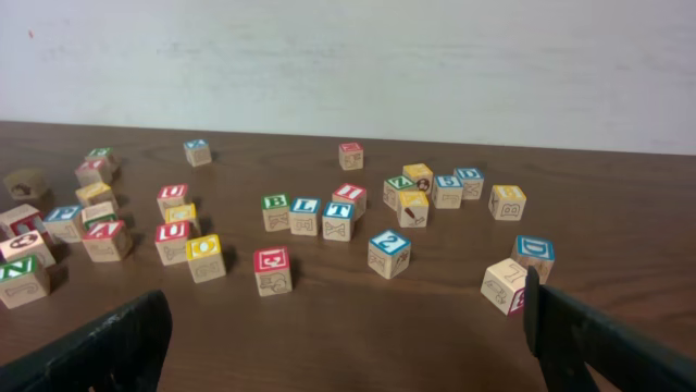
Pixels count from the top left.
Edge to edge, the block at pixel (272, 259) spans 2.9 centimetres.
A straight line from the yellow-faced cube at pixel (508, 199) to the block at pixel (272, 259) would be 27.1 centimetres long.
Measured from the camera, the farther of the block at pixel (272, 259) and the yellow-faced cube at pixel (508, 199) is the yellow-faced cube.
